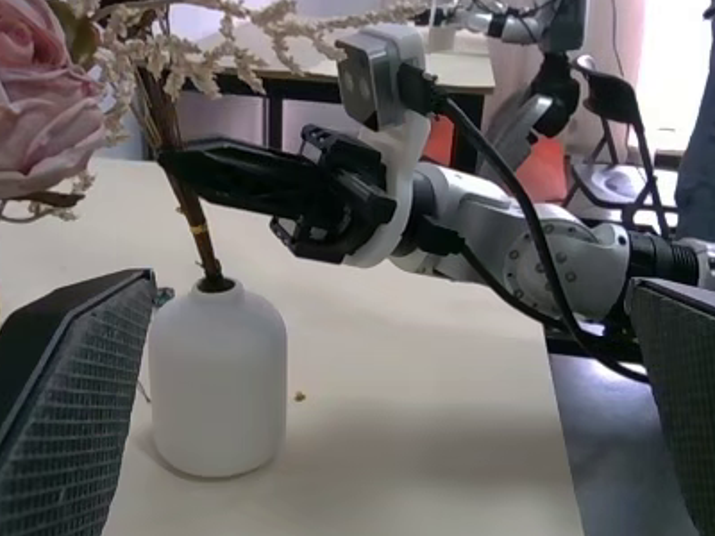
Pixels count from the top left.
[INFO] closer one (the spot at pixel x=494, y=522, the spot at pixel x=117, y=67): spot at pixel x=117, y=67
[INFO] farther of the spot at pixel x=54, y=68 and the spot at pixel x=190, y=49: spot at pixel x=190, y=49
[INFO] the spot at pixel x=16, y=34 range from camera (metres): 0.139
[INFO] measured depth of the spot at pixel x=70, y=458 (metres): 0.071
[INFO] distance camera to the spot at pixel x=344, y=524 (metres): 0.350
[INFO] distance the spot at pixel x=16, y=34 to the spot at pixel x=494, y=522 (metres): 0.311
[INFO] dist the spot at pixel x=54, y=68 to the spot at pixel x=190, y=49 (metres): 0.052
